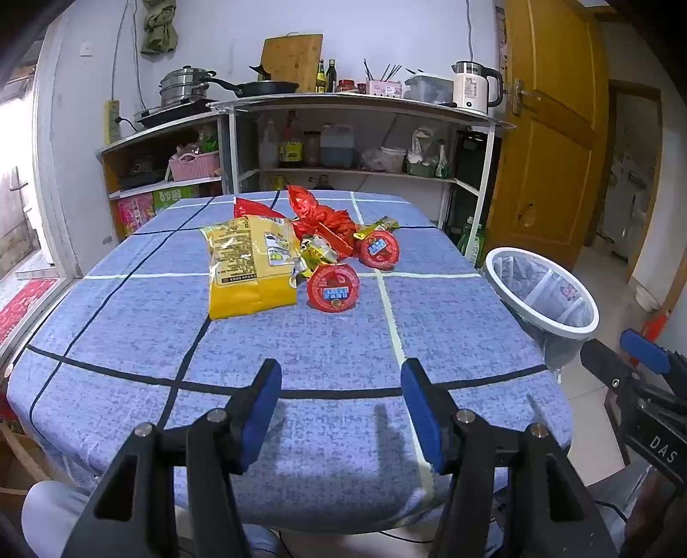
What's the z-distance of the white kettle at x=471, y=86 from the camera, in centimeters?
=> 65.7 centimeters
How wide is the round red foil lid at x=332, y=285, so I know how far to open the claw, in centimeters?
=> 4.6 centimeters
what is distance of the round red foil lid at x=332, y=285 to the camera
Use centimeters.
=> 23.2 centimeters
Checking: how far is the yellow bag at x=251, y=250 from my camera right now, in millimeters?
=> 234 millimeters
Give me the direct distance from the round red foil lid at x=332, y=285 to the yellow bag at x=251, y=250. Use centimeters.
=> 8.3 centimeters
